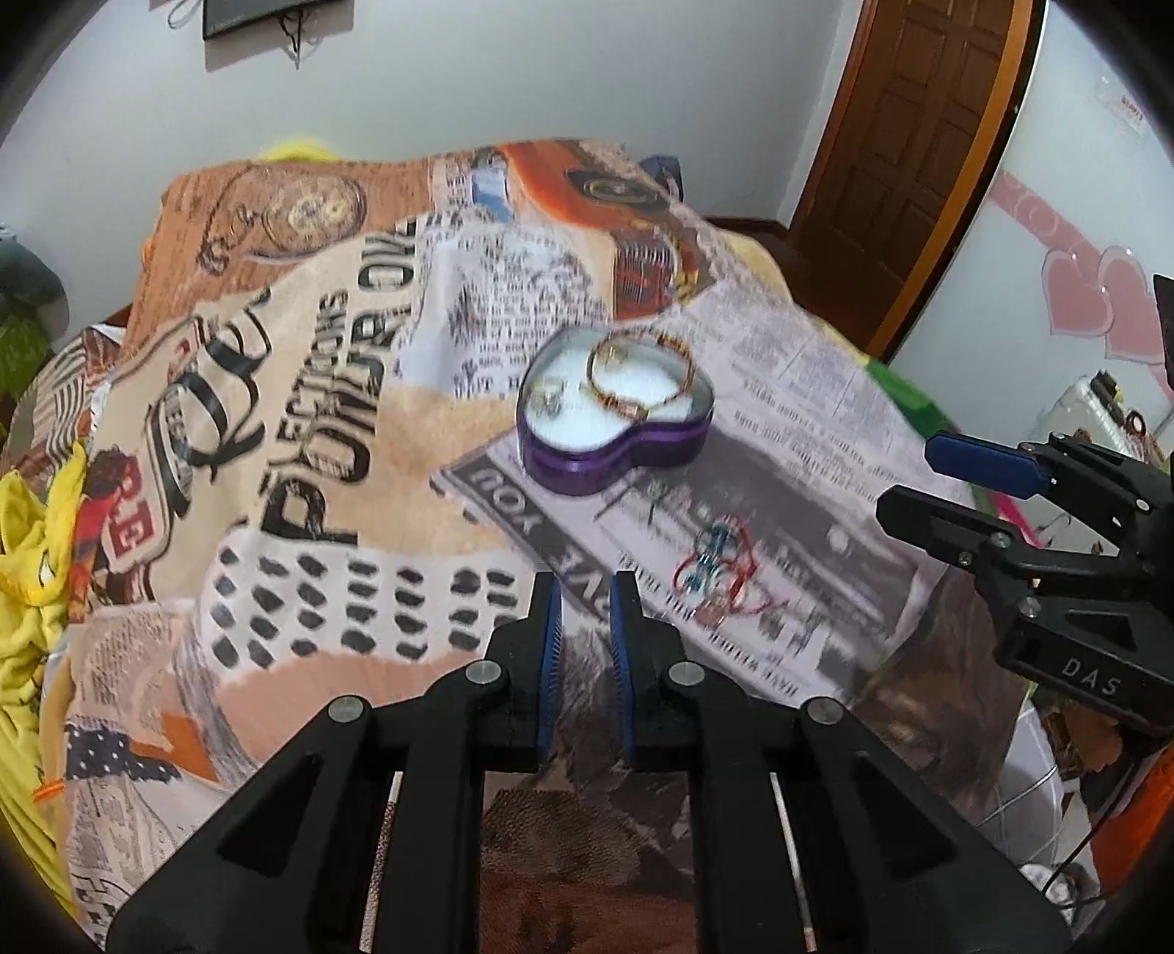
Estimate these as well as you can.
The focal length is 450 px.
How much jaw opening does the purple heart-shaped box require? about 0.096 m
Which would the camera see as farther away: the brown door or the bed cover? the brown door
